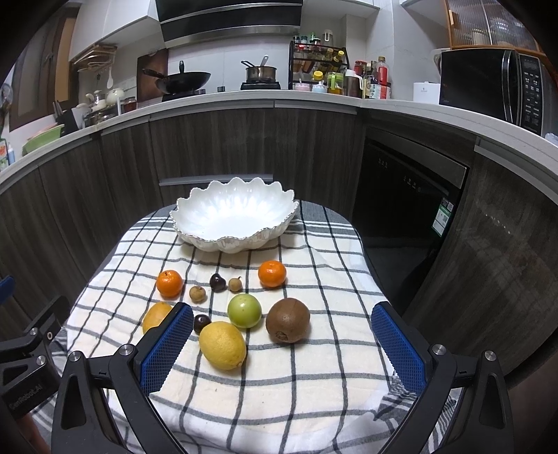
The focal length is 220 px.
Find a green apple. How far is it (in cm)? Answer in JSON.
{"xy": [244, 310], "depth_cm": 27.1}
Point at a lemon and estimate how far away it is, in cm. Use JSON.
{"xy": [222, 345], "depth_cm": 21.5}
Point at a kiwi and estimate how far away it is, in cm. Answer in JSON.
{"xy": [288, 325], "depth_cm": 24.9}
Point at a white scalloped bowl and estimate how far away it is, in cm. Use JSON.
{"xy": [234, 241], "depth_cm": 36.2}
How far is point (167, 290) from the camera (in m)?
0.310
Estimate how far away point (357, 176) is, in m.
0.961
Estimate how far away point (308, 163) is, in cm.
93.4
